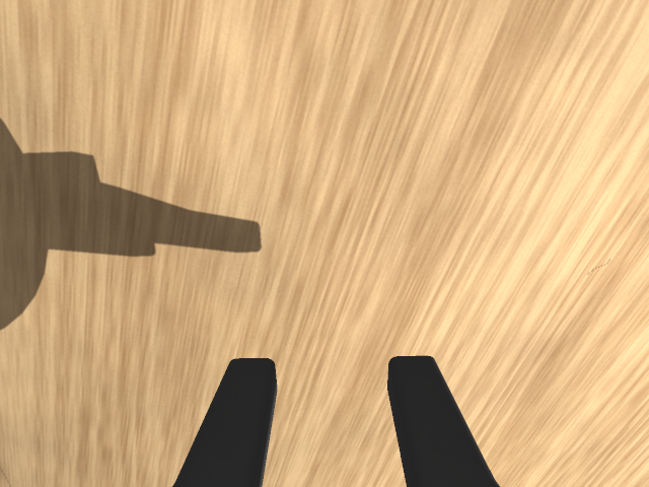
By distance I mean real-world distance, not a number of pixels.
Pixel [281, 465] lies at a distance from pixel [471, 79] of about 7 in.
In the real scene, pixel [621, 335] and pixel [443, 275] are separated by 3 in, point to point.
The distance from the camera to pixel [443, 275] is 5 in.
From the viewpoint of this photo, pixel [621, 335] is 6 in away.
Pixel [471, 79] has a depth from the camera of 4 in.
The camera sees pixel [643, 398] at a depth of 7 in.
